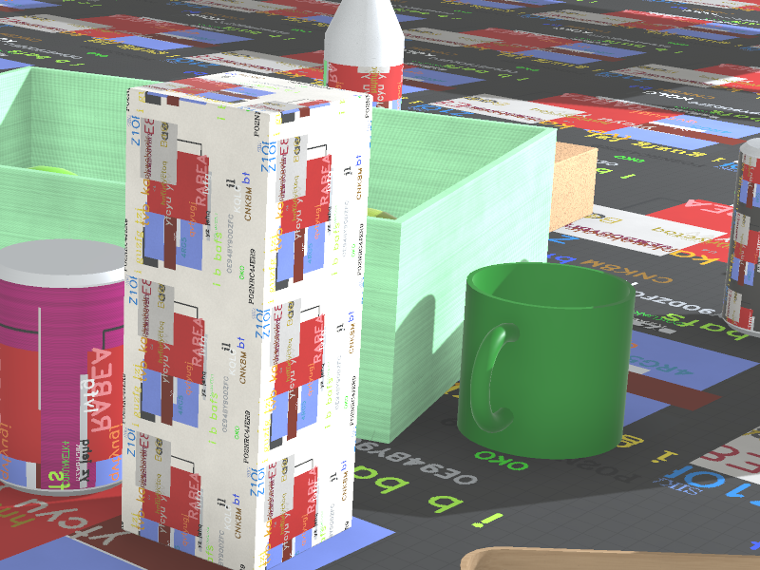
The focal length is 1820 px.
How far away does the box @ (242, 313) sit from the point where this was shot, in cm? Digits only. 76.6
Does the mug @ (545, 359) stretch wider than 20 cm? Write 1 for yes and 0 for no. 0
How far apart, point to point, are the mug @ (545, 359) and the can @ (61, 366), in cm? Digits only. 25.0
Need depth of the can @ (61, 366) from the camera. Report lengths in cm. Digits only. 84.7
